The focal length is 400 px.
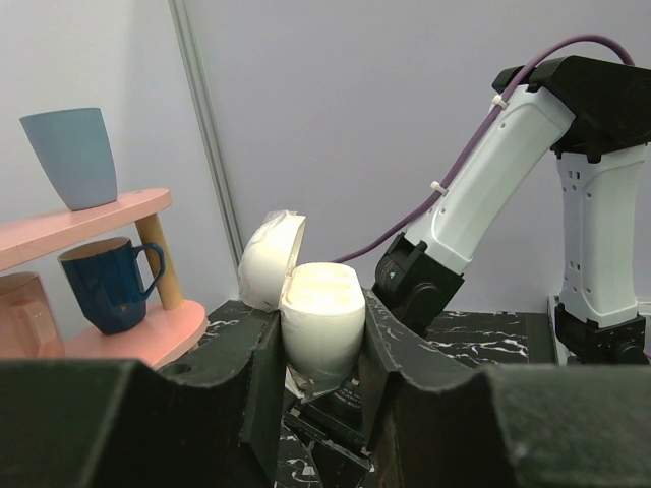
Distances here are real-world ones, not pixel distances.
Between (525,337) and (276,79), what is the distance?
71.6 cm

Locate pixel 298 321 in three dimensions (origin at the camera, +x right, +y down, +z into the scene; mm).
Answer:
(-8, 21, 113)

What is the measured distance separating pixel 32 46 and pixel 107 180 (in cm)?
36.0

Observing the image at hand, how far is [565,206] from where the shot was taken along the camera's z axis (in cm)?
42.5

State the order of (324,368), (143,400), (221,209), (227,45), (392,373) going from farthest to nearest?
(221,209)
(227,45)
(324,368)
(392,373)
(143,400)

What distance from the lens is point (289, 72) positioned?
2.781 ft

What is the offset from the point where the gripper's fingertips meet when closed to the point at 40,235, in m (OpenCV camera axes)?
(-0.242, -0.030, 0.184)

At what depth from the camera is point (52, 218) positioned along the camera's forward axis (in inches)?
16.76

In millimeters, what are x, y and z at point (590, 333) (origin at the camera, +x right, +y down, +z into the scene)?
(297, 97, 442)

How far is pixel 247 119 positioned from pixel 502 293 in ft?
2.251

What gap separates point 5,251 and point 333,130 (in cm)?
66.0

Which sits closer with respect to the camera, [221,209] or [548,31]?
[548,31]

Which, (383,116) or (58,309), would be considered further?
(383,116)

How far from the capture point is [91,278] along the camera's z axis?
46.0 centimetres

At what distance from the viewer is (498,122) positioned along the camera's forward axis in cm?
35.9

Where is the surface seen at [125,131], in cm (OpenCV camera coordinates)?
(-39.5, -22.8, 77.2)

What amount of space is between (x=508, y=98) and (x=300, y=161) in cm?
59.2

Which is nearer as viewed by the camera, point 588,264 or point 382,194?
point 588,264

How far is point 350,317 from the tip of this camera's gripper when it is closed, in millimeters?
37

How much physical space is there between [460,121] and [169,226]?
643 millimetres

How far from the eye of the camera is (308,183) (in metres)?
0.916

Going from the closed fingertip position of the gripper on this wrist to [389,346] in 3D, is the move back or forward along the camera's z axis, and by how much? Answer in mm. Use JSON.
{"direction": "back", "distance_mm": 59}

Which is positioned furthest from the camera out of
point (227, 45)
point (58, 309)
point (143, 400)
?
point (227, 45)

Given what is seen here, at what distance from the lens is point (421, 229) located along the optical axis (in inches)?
15.14

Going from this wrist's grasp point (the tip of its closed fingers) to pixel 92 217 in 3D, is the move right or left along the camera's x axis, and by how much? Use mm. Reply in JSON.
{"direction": "left", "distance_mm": 229}

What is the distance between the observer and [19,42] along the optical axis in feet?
1.981

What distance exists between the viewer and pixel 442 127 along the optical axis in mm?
764
